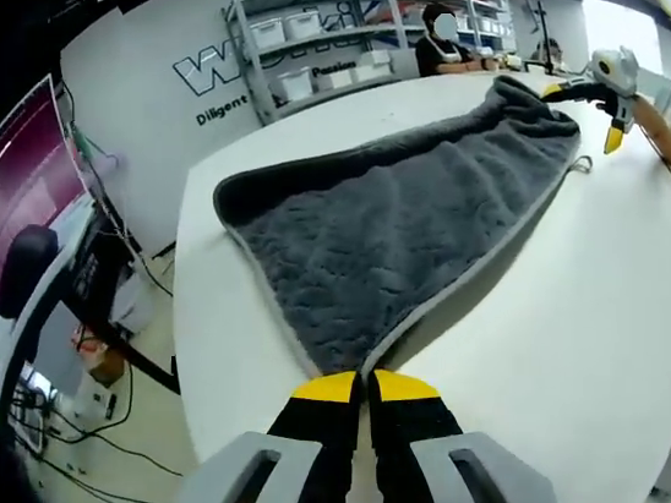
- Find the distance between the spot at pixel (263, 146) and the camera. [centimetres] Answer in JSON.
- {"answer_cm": 63.0}
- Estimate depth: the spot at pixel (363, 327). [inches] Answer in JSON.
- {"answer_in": 5.5}
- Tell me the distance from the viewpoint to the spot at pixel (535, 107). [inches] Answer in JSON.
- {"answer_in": 10.1}
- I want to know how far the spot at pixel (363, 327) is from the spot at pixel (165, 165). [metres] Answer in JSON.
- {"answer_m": 2.582}
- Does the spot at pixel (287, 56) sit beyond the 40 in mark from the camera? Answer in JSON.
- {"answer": true}
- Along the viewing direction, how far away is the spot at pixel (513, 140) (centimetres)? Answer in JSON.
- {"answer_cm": 24.3}
